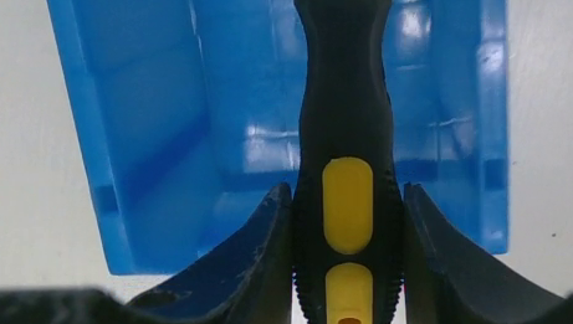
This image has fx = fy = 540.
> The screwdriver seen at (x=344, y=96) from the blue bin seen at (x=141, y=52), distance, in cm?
~13.7 cm
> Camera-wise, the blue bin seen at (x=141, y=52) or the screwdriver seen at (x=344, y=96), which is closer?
It's the screwdriver.
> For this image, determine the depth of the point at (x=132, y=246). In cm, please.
Looks like 22.2 cm.
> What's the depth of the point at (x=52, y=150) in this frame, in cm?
Close to 33.8 cm.
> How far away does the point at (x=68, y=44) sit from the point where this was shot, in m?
Approximately 0.193 m.
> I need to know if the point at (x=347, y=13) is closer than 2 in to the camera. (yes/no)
No.
